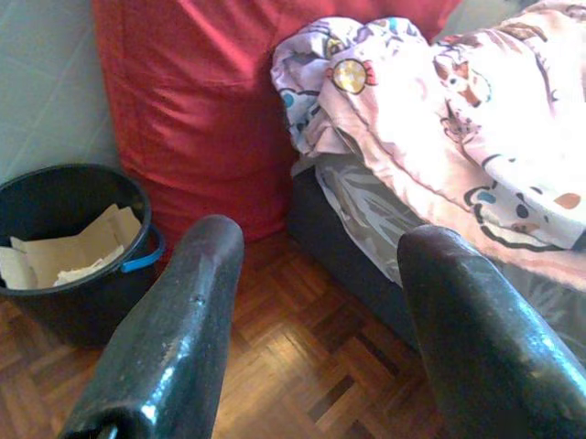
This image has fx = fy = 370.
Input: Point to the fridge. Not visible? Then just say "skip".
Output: skip
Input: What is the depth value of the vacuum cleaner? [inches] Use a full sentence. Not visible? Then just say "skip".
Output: skip
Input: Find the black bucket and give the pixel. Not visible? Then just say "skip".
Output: (63, 239)
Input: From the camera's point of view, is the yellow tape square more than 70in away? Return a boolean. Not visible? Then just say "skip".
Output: skip
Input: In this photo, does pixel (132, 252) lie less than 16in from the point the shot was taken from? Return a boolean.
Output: false
